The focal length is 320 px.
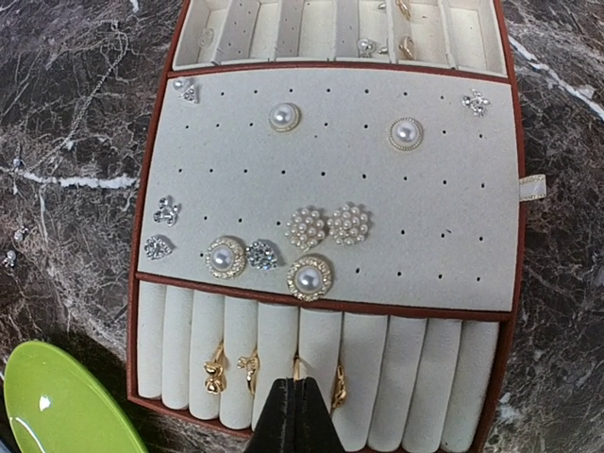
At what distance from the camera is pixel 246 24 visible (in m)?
0.137

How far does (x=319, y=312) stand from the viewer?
11.0 cm

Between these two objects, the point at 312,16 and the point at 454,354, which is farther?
the point at 312,16

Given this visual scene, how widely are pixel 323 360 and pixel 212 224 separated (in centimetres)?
6.4

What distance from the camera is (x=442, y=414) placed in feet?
0.323

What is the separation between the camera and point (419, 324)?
10.3 centimetres

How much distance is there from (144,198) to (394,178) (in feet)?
0.326

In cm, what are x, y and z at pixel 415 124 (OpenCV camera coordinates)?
(4.3, -3.6, 10.3)

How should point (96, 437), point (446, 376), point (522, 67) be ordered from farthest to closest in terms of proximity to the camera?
point (96, 437)
point (522, 67)
point (446, 376)

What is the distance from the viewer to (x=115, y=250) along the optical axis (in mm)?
155

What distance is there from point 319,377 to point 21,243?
0.722ft

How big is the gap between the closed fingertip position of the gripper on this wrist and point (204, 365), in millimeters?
39

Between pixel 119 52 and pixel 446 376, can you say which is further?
pixel 119 52

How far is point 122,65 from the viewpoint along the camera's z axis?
0.544 feet

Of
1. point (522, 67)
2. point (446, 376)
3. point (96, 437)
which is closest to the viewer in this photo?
point (446, 376)

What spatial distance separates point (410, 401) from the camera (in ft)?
0.333

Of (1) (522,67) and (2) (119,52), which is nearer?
(1) (522,67)

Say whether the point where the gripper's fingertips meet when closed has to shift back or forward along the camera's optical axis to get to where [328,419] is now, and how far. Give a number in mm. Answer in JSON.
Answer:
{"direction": "back", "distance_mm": 24}

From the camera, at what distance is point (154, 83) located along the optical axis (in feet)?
0.520

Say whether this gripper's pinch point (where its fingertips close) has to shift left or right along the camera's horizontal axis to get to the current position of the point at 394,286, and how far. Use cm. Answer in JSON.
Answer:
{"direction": "right", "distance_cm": 3.4}

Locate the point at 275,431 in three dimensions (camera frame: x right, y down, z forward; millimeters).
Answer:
(-4, 47, 64)

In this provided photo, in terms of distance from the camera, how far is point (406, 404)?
101 mm

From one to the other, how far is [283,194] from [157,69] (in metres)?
0.117

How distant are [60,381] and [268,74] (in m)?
0.214

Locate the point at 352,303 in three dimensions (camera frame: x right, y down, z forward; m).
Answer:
(0.020, 0.026, 0.107)

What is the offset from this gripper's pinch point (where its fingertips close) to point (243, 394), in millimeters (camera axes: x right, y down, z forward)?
(-19, 13, 19)

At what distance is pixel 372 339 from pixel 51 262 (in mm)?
192
